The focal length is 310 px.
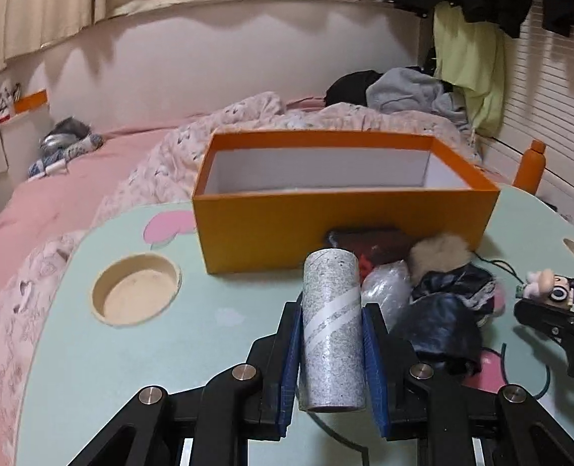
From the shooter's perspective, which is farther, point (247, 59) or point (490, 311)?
point (247, 59)

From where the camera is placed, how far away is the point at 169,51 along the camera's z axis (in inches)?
44.32

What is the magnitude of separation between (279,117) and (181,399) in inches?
40.22

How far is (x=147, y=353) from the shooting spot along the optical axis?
170 millimetres

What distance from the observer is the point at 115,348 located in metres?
0.17

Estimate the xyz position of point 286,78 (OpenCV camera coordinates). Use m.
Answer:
(-0.019, -0.698, 1.285)

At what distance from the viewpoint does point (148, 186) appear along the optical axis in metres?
0.76

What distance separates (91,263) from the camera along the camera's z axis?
0.780 ft

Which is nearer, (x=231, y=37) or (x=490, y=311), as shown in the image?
(x=490, y=311)

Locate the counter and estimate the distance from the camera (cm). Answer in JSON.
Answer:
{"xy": [87, 384], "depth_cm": 14.6}

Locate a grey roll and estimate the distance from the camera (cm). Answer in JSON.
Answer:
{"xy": [332, 329], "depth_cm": 10.2}

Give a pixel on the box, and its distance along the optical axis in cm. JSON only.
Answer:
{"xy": [341, 219], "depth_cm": 20.9}

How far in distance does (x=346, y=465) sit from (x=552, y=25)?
38.79 inches

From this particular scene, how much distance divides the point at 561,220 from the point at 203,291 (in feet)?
1.44

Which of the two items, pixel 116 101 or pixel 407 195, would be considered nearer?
pixel 407 195

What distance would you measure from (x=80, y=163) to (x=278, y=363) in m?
1.32

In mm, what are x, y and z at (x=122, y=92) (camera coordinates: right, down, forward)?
(-785, -639, 1183)

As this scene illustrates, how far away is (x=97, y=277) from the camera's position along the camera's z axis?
0.729ft

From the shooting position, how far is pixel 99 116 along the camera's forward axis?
1.21 m

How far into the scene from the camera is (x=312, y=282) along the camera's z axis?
0.386 ft
